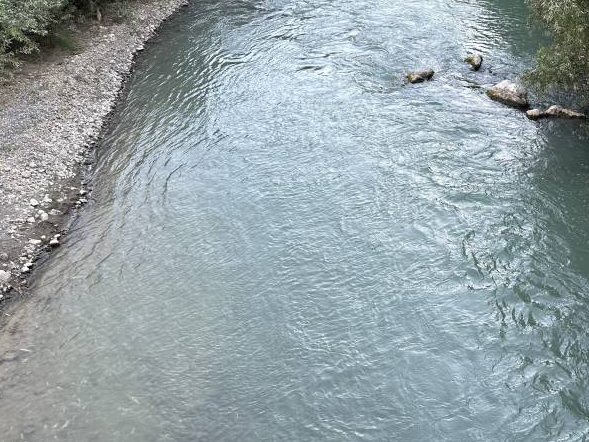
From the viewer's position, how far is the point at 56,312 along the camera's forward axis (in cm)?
2007

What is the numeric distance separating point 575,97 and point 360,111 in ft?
32.2

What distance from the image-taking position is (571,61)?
24255 mm

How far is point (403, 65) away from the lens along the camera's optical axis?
31255 millimetres

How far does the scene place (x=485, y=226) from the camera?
21.1 m

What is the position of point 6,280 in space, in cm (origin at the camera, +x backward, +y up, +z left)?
(-2106, -178, 865)

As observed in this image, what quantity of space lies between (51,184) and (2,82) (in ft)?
24.1

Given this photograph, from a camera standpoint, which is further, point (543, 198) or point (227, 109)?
point (227, 109)

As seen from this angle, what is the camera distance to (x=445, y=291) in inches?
750

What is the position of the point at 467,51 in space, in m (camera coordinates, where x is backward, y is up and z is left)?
(-31.85, 8.76, -8.92)

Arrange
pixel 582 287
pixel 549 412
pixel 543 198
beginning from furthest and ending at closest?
pixel 543 198, pixel 582 287, pixel 549 412

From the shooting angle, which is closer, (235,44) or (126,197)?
(126,197)

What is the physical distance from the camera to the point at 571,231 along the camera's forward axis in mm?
20523

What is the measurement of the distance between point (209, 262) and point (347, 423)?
24.8ft

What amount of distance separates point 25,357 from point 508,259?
14.3 m

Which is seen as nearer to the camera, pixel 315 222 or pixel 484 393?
pixel 484 393

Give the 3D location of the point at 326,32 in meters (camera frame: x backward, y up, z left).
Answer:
(-35.13, 10.44, -1.81)

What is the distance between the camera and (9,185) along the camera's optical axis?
24310 mm

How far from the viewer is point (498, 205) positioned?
21871 millimetres

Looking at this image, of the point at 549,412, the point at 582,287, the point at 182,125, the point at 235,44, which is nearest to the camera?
the point at 549,412

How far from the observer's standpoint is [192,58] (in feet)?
112

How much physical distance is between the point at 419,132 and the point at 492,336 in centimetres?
1101

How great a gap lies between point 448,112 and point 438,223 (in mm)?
7749
